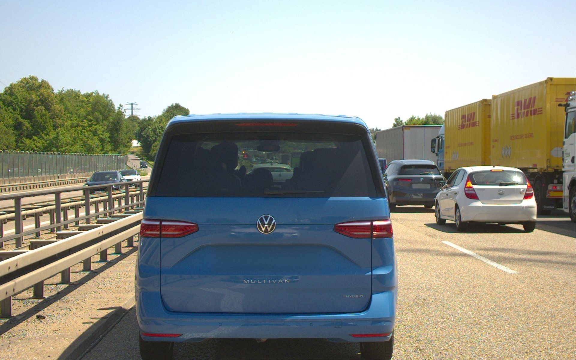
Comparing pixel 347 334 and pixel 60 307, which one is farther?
pixel 60 307

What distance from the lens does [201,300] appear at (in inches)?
275

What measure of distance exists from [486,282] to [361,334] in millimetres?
6629

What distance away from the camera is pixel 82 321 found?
942 cm

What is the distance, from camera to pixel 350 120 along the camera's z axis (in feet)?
25.3

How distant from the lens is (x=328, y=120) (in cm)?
774

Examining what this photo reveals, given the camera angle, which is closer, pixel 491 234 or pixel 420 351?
pixel 420 351

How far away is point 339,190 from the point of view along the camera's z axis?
7016 millimetres

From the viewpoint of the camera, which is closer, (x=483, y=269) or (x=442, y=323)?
(x=442, y=323)

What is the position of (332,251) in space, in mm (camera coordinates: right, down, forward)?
(317, 510, 7000)

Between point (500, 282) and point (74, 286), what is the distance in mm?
5344

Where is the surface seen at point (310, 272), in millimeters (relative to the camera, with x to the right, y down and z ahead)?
(167, 651, 7004)

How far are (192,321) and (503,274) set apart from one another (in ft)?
26.8

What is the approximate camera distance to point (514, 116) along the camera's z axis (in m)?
35.3

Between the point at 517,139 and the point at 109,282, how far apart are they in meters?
24.5

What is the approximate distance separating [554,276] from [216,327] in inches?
321

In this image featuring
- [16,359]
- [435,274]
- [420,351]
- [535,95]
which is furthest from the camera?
[535,95]

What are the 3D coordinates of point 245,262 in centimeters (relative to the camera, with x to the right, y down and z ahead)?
(-28, 58, 699)

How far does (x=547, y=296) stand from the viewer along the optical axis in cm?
1182

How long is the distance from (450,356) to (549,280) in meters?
5.72

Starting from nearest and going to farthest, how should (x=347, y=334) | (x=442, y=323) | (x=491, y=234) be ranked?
(x=347, y=334) < (x=442, y=323) < (x=491, y=234)

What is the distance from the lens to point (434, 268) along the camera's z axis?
589 inches

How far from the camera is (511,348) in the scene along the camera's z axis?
336 inches
